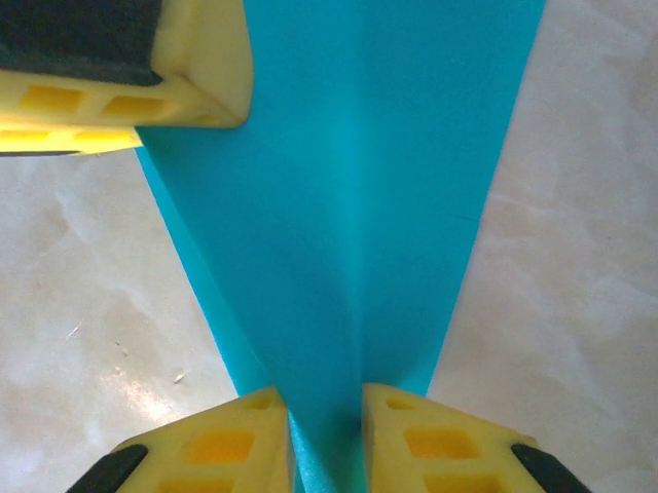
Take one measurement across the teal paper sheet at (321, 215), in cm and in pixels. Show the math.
True size ≈ 9.1 cm
Edges: (142, 163), (468, 258)
Size in pixels = sqrt((468 - 142)^2 + (258 - 163)^2) = 340 px
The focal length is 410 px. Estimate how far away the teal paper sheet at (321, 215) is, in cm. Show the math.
Distance from the camera = focal length * true size / size in pixels = 410 * 9.1 / 340 = 11.0 cm
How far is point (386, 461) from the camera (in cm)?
6.1
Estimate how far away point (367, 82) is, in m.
0.102
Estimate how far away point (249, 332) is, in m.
0.101
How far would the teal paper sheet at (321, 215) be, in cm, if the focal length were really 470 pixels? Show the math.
Distance from the camera = focal length * true size / size in pixels = 470 * 9.1 / 340 = 12.6 cm
